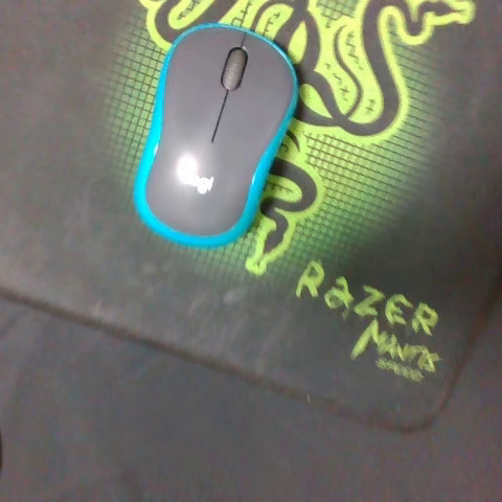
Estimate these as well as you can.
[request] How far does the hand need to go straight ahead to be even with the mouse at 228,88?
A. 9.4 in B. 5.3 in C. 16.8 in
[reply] B
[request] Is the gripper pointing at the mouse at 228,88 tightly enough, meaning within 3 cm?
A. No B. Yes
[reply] A
